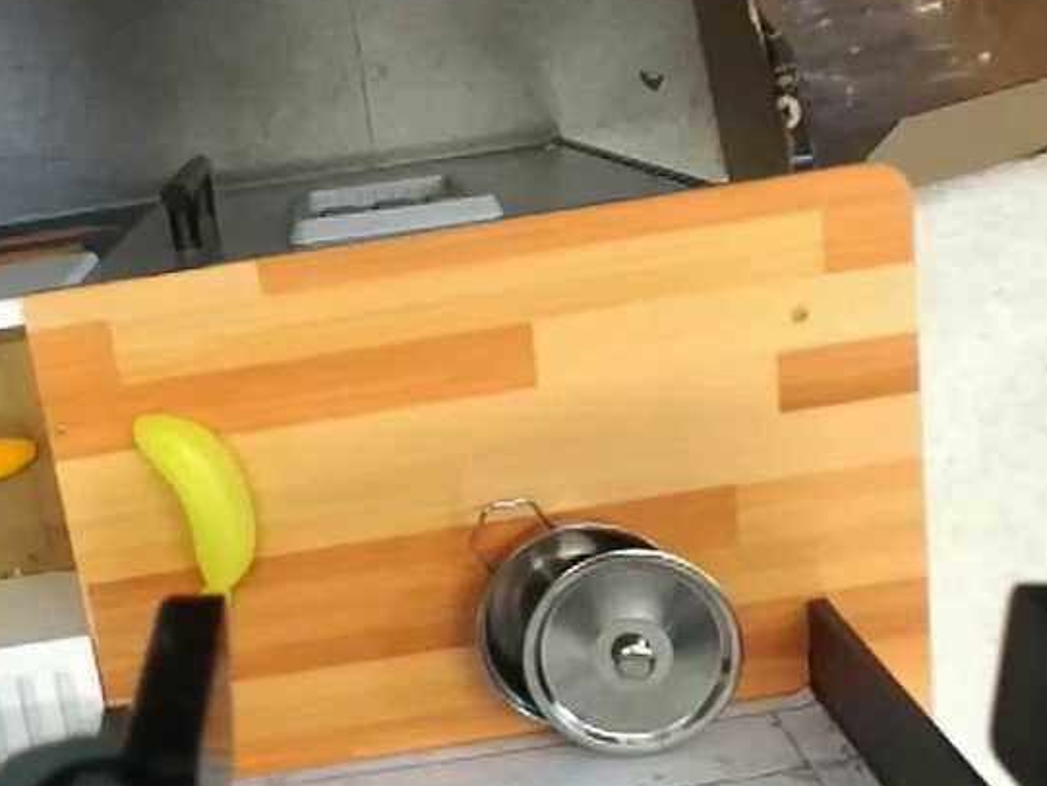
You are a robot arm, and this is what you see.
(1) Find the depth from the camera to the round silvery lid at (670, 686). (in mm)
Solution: about 625 millimeters
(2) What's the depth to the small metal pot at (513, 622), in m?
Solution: about 0.646 meters
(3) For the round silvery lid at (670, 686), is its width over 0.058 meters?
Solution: yes
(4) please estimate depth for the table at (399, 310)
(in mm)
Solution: about 631 millimeters
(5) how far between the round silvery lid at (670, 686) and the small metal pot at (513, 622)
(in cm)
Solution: about 7.5 centimeters
